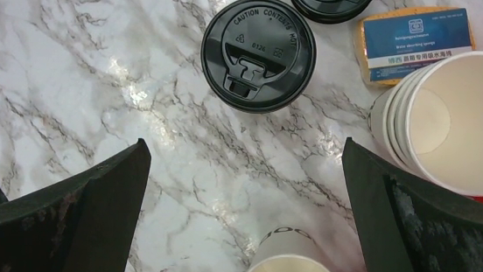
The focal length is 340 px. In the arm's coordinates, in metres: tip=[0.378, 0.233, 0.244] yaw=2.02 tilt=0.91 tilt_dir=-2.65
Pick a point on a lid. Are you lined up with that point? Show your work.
Lid: at (259, 50)
Going straight down, the gripper lands at: (265, 133)
Gap right in the picture ≈ 0.001 m
Gap up in the picture ≈ 0.066 m
Picture right, in the arm's axes = (cos(yaw), sin(yaw)) = (cos(2.02), sin(2.02)) = (-0.434, 0.901)
Picture up, in the arm's axes = (-sin(yaw), cos(yaw)) = (-0.901, -0.434)
Move = gap right · picture right + gap up · picture up = 0.001 · (-0.434, 0.901) + 0.066 · (-0.901, -0.434) = (-0.060, -0.028) m
New position = tip + move = (0.378, 0.233) + (-0.060, -0.028) = (0.318, 0.205) m
Length of the move = √((-0.060)² + (-0.028)²) = 0.066 m
Lined up (within 0.02 m)? 0.066 ≥ 0.02, so no
